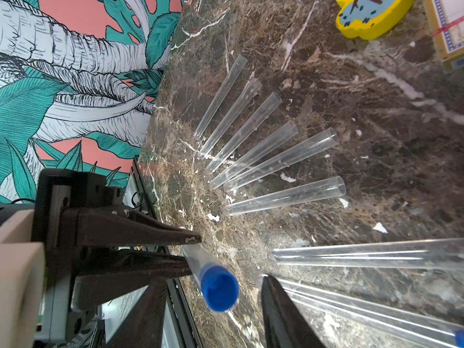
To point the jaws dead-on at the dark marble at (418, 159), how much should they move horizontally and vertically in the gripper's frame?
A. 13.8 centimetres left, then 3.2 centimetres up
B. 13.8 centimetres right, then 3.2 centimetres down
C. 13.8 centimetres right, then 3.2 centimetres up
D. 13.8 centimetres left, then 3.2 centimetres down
C. 13.8 centimetres right, then 3.2 centimetres up
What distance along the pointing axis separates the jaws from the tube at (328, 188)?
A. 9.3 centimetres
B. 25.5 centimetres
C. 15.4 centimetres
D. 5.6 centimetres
A. 9.3 centimetres
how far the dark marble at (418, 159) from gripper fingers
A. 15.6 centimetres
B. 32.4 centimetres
A. 15.6 centimetres
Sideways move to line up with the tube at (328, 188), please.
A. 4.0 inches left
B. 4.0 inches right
B. 4.0 inches right
